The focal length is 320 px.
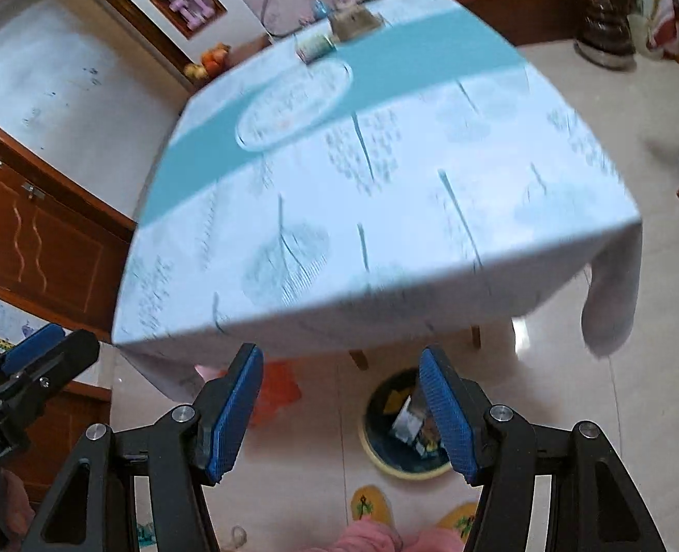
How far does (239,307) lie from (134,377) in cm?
170.9

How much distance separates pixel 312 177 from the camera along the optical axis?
0.347m

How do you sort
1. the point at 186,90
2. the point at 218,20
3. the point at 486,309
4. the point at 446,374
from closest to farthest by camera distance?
the point at 446,374 < the point at 486,309 < the point at 218,20 < the point at 186,90

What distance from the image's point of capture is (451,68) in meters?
0.333

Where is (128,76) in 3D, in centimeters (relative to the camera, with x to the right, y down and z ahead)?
(-197.9, -184.4, 201.3)

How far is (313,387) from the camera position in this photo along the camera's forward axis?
3.364 ft

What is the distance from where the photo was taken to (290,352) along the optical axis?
40.1cm

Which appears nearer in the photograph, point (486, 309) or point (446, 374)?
point (446, 374)

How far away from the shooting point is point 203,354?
0.424 m

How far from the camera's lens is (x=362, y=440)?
623mm

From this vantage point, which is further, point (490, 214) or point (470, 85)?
point (470, 85)

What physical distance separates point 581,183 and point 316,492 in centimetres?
104.5

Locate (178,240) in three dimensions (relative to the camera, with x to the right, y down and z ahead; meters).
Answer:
(-0.235, -0.052, 0.421)

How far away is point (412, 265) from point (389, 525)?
83.4 centimetres

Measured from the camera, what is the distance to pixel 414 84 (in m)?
0.348

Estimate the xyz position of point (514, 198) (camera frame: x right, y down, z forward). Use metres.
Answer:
(0.147, -0.064, 0.232)

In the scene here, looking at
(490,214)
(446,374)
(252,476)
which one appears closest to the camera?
(446,374)

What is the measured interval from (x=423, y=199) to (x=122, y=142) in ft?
9.370

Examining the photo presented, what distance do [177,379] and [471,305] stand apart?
530mm

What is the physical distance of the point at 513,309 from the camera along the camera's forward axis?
307 millimetres

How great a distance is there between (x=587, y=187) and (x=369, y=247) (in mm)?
206

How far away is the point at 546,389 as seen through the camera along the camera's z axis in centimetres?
69.4

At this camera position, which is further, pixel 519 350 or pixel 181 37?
pixel 181 37
